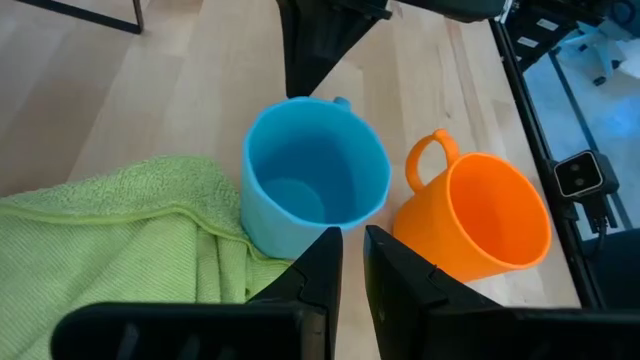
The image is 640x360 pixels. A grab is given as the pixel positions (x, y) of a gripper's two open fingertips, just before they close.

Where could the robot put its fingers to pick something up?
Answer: [[435, 165], [456, 279]]

